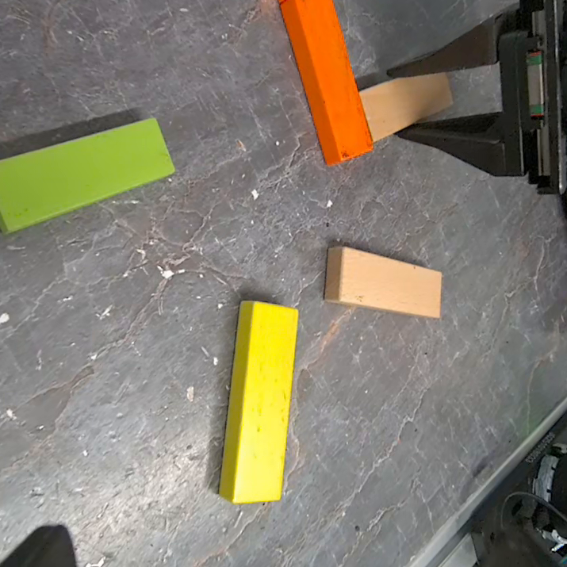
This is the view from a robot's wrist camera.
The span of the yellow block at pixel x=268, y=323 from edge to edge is 3.0 centimeters.
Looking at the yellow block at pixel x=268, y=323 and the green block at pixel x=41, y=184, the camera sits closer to the green block.
